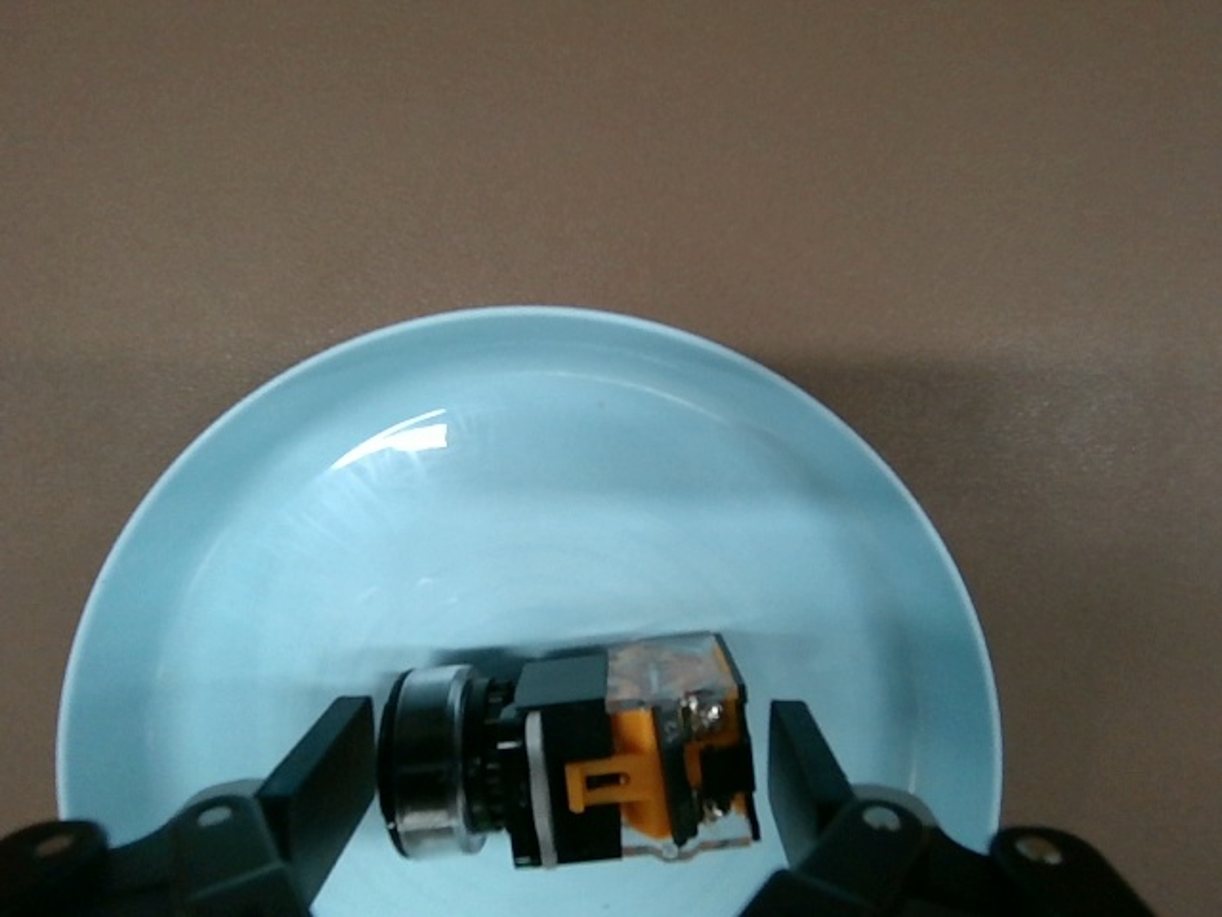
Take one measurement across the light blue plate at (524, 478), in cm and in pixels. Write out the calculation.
Real span: about 16.5 cm
Edges: (102, 574), (958, 577)
Span in the image = sqrt((958 - 102)^2 + (577 - 574)^2) = 856 px
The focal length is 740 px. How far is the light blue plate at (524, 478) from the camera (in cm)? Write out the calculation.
Depth = focal length * real span / span in the image = 740 * 16.5 / 856 = 14.3 cm
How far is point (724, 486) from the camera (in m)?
0.151
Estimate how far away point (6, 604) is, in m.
0.160
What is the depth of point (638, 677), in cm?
13.8
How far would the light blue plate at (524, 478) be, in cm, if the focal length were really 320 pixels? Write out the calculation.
Depth = focal length * real span / span in the image = 320 * 16.5 / 856 = 6.2 cm
